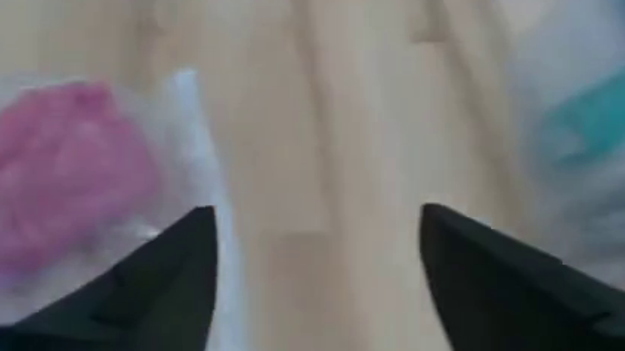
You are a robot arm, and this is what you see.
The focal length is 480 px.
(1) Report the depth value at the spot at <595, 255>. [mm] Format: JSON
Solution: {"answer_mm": 284}
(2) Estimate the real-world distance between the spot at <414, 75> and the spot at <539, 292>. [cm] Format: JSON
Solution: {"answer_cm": 28.6}
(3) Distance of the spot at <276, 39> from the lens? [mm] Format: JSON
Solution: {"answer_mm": 318}
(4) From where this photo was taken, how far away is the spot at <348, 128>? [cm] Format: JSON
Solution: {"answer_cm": 30.6}
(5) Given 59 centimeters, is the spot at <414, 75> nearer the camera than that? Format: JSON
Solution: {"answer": true}
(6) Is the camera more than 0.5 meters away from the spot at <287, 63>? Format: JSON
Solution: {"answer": false}
